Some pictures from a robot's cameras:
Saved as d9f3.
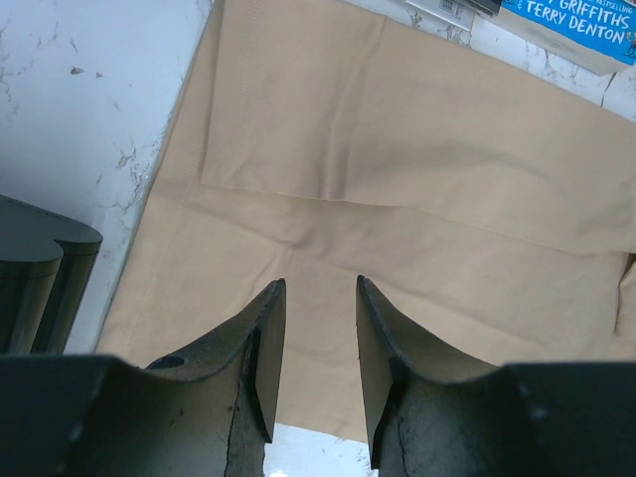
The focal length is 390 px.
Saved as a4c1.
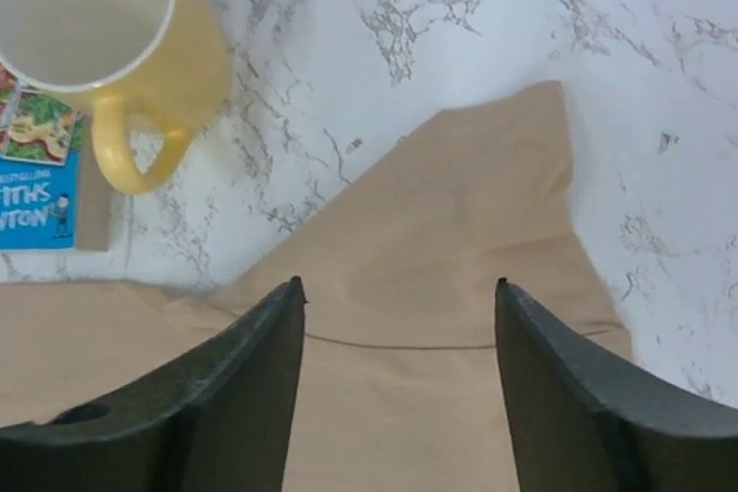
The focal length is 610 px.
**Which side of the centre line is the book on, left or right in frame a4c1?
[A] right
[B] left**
B

